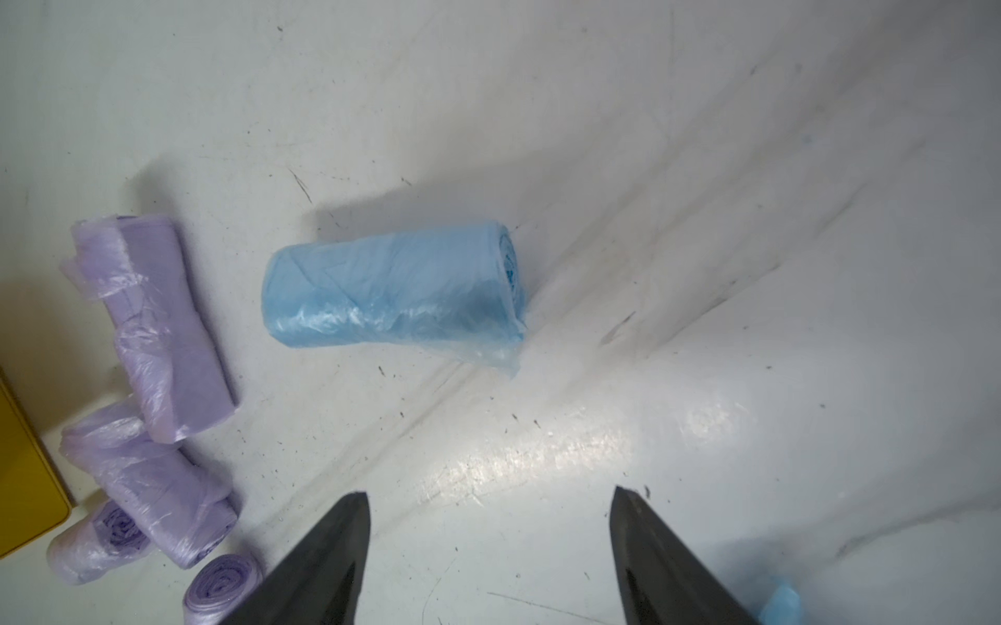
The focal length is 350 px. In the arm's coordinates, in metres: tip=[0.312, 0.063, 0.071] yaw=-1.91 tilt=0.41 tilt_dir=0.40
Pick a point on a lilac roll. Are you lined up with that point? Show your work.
Lilac roll: pixel (175, 502)
Going straight down, the gripper lands at: (529, 417)
Offset right in the picture ≈ -0.190 m
Offset up in the picture ≈ -0.064 m
Picture right, in the arm's axes = (cos(yaw), sin(yaw)) = (cos(-1.91), sin(-1.91)) = (-0.333, -0.943)
Picture up, in the arm's axes = (-sin(yaw), cos(yaw)) = (0.943, -0.333)
Move = offset right × picture right + offset up × picture up = -0.190 × (-0.333, -0.943) + (-0.064) × (0.943, -0.333) = (0.003, 0.200) m
New position = tip + move = (0.312, 0.063) + (0.003, 0.200) = (0.315, 0.263) m
Distance to move = √(0.003² + 0.200²) = 0.200 m
Lined up (within 0.02 m)? 0.200 ≥ 0.02, so no
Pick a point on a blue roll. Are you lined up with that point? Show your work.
Blue roll: pixel (429, 287)
Going straight down, the gripper lands at: (529, 417)
Offset right in the picture ≈ -0.028 m
Offset up in the picture ≈ 0.054 m
Picture right, in the arm's axes = (cos(yaw), sin(yaw)) = (cos(-1.91), sin(-1.91)) = (-0.333, -0.943)
Picture up, in the arm's axes = (-sin(yaw), cos(yaw)) = (0.943, -0.333)
Move = offset right × picture right + offset up × picture up = -0.028 × (-0.333, -0.943) + 0.054 × (0.943, -0.333) = (0.060, 0.008) m
New position = tip + move = (0.312, 0.063) + (0.060, 0.008) = (0.372, 0.071) m
Distance to move = √(0.060² + 0.008²) = 0.061 m
Lined up (within 0.02 m)? 0.061 ≥ 0.02, so no
